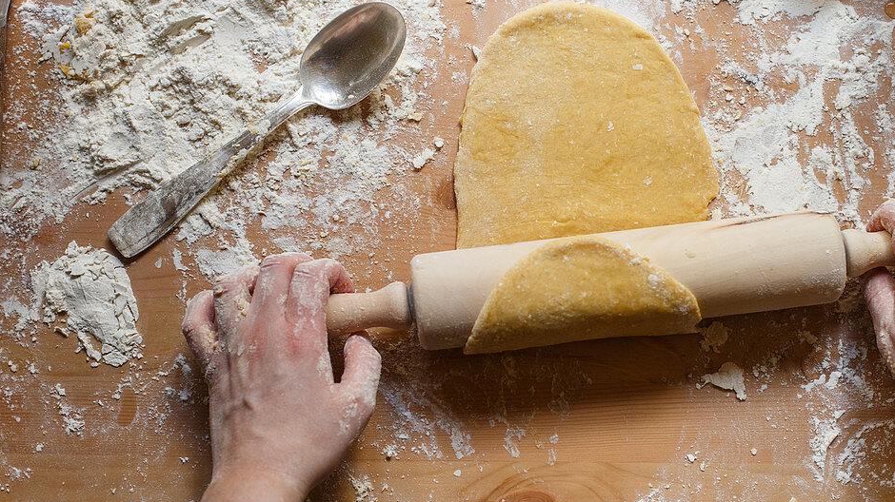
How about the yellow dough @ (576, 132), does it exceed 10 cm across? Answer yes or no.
Yes
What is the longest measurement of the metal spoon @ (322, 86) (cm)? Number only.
21.4
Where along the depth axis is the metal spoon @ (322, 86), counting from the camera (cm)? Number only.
51.5
